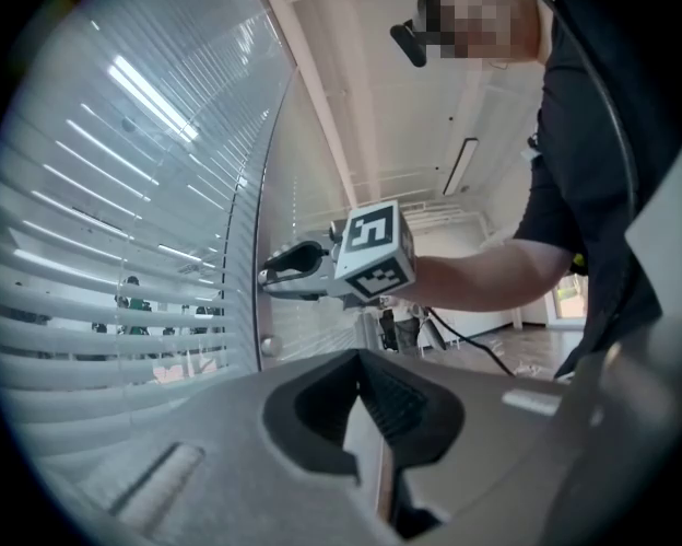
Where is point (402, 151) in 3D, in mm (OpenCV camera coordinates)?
(985, -1961, 2193)

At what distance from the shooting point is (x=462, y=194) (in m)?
2.949

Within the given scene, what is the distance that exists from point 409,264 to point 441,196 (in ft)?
13.367

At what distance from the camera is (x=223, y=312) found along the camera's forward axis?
0.623 feet

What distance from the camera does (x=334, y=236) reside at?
0.202m

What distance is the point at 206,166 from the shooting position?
0.174m

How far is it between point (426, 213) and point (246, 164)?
12.129 ft

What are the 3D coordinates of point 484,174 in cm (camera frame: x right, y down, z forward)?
(279.3, -191.3, 227.2)

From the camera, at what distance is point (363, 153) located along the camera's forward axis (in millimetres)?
2266

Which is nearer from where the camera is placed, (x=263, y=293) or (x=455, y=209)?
(x=263, y=293)

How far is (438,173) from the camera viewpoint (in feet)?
8.396

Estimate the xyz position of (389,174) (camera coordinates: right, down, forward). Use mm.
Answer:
(883, -1806, 2675)

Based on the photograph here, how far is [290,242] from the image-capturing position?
0.243 meters

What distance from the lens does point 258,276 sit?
238 millimetres

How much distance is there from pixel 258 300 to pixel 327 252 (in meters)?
0.128

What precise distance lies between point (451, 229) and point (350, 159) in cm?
264.1

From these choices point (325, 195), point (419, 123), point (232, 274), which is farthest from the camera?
point (419, 123)

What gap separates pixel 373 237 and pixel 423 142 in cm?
300.5

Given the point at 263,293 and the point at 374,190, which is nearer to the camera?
the point at 263,293

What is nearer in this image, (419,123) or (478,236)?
(419,123)

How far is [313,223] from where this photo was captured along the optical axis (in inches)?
22.39

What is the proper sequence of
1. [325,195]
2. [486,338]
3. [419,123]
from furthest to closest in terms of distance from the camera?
[486,338] > [419,123] > [325,195]

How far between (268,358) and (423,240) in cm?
376.0
